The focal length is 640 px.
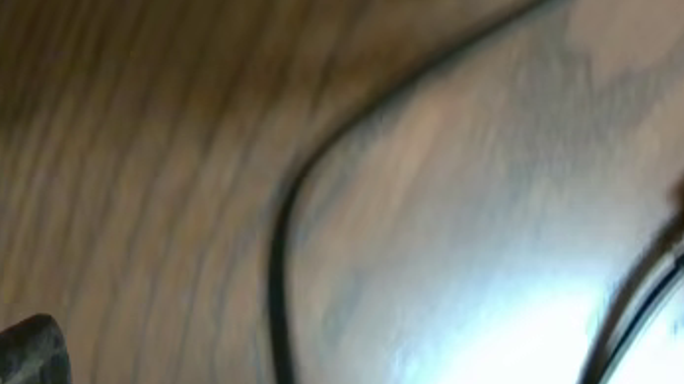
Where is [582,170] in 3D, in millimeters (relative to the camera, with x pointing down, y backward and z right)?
(-6, -159, 61)

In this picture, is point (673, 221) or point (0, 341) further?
point (673, 221)

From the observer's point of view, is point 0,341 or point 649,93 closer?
point 0,341

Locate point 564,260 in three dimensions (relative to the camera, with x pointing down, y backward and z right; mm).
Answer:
(18, -164, 58)

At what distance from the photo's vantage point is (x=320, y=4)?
0.149 meters

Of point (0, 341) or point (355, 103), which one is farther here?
point (355, 103)

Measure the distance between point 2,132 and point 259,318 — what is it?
0.246 feet

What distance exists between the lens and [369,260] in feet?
0.532

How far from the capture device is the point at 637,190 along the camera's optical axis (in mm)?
161

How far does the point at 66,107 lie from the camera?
15.2 cm

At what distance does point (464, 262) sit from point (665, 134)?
61 mm

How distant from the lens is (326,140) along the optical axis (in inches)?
6.12

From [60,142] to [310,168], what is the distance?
5.9 cm

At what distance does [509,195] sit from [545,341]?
0.134 ft

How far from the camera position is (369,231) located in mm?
161

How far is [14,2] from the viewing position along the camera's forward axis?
5.78 inches

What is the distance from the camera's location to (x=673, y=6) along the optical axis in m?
0.151

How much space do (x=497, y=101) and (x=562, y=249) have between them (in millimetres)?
42

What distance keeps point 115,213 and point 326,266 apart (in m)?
0.053

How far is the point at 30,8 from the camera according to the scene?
5.80 inches

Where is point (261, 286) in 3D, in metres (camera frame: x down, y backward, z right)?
(0.023, -0.162, -0.020)
